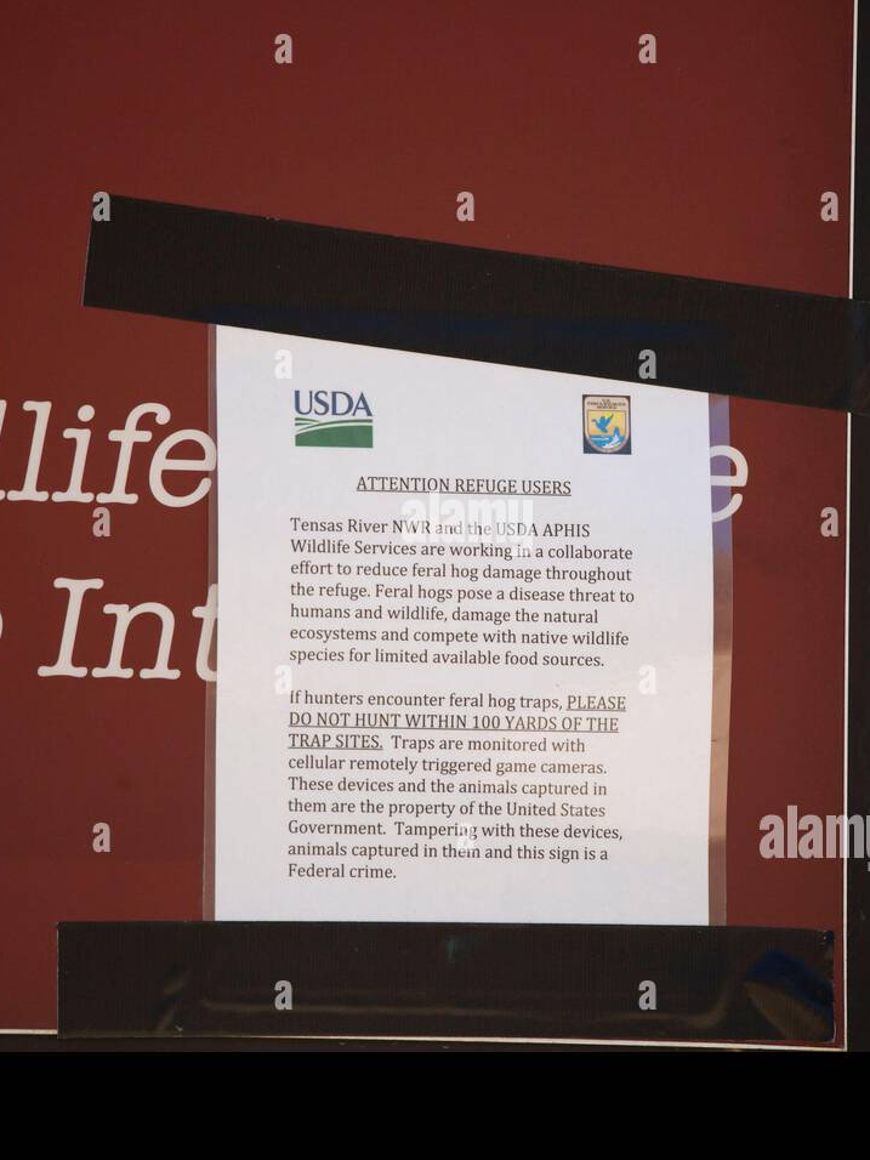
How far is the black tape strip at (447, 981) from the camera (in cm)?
152.8
